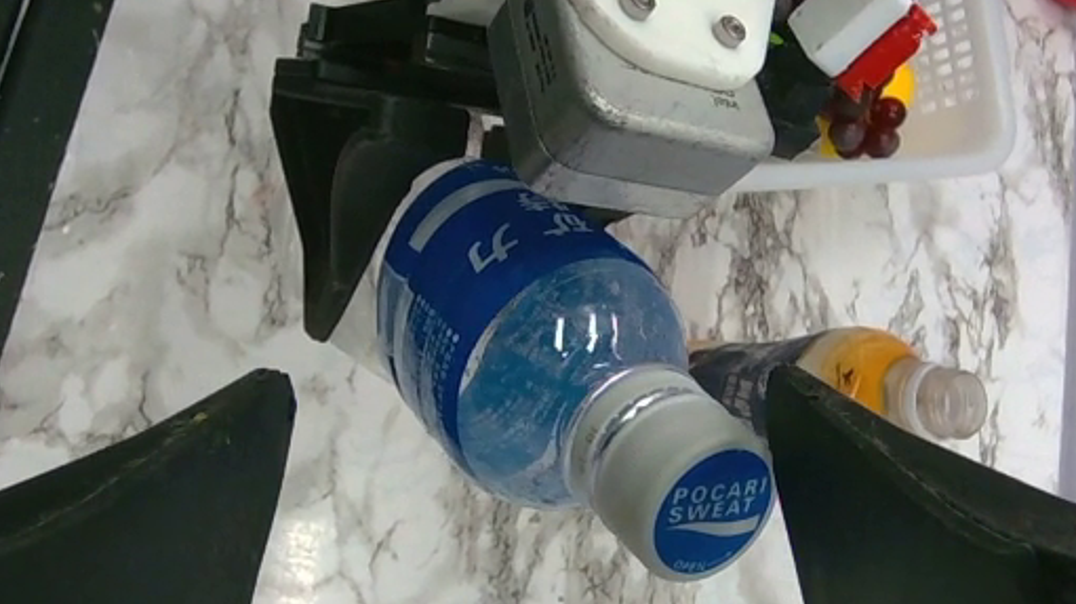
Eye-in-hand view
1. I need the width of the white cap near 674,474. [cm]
3.6 cm, roughly.
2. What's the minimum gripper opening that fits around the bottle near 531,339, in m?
Around 0.058 m, I'd say.
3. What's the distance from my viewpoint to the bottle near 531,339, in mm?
That's 165 mm.
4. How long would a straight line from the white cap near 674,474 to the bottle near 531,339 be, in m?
My estimate is 0.044 m.
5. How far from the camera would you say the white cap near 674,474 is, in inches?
That's 5.2 in.
